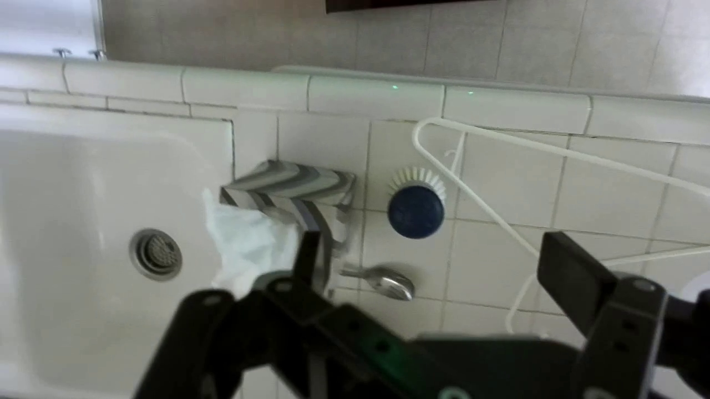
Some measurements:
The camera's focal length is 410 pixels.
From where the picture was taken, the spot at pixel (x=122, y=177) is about 74 centimetres away.
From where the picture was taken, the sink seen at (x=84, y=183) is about 74 centimetres away.
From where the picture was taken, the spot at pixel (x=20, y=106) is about 53 centimetres away.
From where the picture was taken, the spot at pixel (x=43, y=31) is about 122 centimetres away.
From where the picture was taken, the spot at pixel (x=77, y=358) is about 72 centimetres away.
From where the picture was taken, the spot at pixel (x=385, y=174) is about 49 centimetres away.
